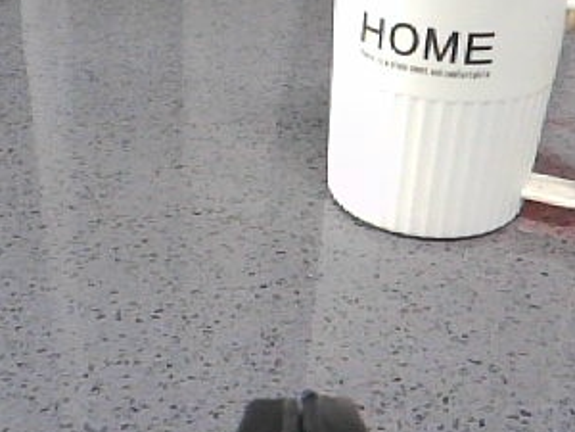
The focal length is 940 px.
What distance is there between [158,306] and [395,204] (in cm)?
9.4

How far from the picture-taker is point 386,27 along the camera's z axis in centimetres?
30.6

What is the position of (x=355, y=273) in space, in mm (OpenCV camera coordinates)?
(23, 20, 321)

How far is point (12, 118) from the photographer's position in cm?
41.7

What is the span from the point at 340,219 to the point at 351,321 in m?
0.064

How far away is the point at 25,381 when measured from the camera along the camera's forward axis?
267mm

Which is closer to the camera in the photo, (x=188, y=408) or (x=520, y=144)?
(x=188, y=408)

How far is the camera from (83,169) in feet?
1.242

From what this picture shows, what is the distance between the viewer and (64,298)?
0.301 metres

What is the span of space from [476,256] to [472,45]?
0.252ft

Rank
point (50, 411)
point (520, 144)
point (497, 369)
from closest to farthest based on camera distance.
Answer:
1. point (50, 411)
2. point (497, 369)
3. point (520, 144)

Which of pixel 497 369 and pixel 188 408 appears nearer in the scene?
pixel 188 408

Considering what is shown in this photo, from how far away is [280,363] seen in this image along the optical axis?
27.8cm

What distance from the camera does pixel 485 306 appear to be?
30.8cm

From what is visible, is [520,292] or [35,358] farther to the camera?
[520,292]

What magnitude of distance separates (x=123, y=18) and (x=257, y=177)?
20.7 cm

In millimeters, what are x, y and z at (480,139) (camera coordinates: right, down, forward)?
(65, -26, 319)

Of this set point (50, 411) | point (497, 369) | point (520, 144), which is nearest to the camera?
point (50, 411)

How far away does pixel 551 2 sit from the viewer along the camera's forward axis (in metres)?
0.301

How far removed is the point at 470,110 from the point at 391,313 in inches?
2.84

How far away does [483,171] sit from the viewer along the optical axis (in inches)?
12.86

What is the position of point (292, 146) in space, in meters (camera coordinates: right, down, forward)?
(0.002, -0.030, 0.405)

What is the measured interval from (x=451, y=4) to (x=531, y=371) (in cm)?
11.4
